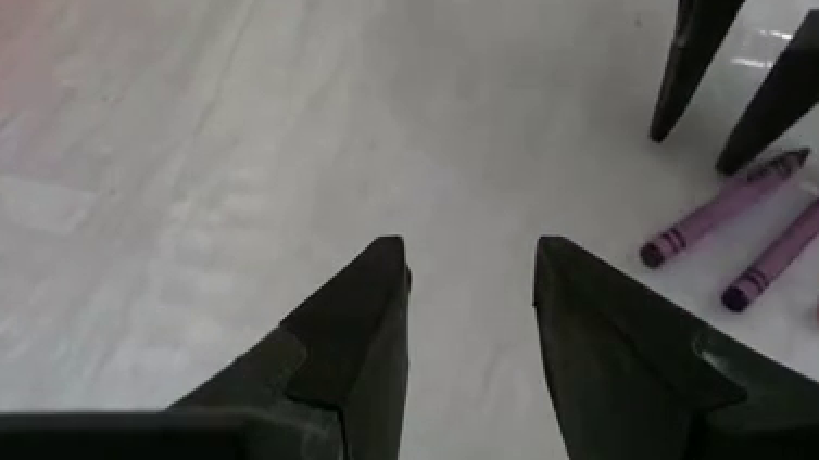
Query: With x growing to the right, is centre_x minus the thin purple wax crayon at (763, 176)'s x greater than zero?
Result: no
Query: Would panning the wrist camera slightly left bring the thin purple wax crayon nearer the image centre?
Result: no
